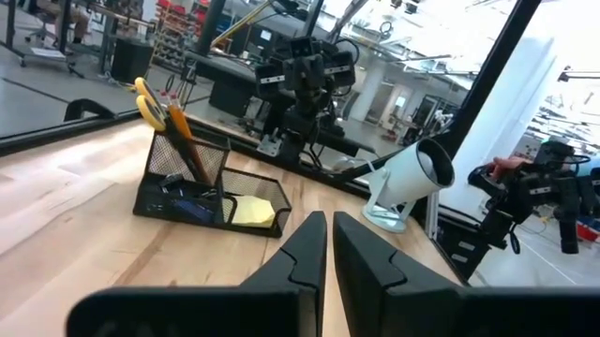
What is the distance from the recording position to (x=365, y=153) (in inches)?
47.00

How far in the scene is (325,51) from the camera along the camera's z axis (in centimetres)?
58.3

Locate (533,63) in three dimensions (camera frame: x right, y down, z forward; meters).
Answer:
(2.646, -1.240, 3.437)

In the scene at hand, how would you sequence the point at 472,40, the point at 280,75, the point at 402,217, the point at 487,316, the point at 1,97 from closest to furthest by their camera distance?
1. the point at 487,316
2. the point at 280,75
3. the point at 402,217
4. the point at 1,97
5. the point at 472,40

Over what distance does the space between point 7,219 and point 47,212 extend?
0.105 ft

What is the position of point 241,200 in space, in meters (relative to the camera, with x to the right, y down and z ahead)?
(-0.098, 0.047, 0.485)

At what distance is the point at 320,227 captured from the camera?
3.56 inches

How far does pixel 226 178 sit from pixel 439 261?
0.45m

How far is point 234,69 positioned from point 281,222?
0.80 metres

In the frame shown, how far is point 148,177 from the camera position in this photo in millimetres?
414

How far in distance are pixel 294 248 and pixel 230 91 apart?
1.11 meters

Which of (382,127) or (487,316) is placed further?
(382,127)

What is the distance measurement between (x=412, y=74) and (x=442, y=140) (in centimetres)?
416.2

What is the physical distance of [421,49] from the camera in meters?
4.36

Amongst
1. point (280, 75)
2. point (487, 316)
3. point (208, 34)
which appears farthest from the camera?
point (208, 34)

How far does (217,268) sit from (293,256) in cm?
30.9

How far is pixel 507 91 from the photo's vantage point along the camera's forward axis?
11.811ft

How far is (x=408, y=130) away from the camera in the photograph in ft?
14.82

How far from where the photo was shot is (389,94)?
4469 millimetres

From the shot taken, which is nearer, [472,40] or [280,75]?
[280,75]

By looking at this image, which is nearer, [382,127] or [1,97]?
[1,97]

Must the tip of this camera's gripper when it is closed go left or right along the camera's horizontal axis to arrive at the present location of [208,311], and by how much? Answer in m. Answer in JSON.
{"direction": "left", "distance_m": 0.021}

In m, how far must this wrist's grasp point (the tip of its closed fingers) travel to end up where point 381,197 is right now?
0.60

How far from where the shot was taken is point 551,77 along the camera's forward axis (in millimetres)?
3522

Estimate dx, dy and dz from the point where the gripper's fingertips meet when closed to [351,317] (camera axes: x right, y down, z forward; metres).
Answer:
(0.003, 0.020, -0.028)

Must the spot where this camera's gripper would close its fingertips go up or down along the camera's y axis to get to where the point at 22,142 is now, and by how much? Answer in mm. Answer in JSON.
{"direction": "up", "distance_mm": 58}

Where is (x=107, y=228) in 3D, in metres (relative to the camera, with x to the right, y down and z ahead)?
(-0.220, 0.065, 0.339)
